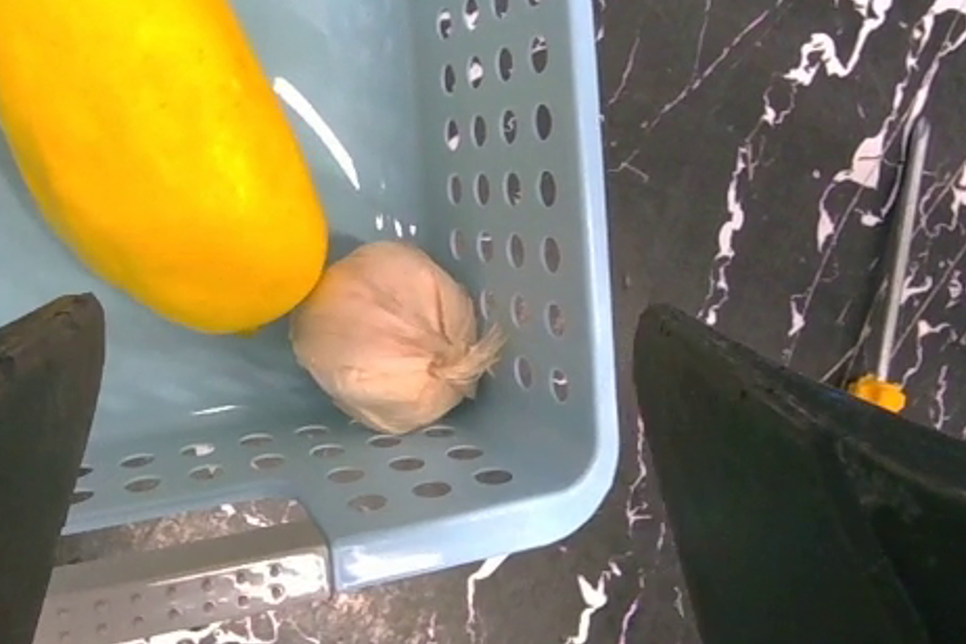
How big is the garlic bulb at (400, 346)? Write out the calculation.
True size ≈ 4.5 cm
Endpoints: (325, 272), (457, 403)
Size in pixels = √((457 - 325)² + (403 - 272)²) = 186 px
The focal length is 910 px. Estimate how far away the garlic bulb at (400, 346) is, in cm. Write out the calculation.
Distance from the camera = focal length · true size / size in pixels = 910 · 4.5 / 186 = 22.0 cm
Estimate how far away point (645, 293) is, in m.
0.290
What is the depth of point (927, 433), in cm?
9.1
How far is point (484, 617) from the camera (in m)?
0.276
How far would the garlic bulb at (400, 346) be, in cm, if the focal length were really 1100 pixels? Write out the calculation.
Distance from the camera = focal length · true size / size in pixels = 1100 · 4.5 / 186 = 26.6 cm
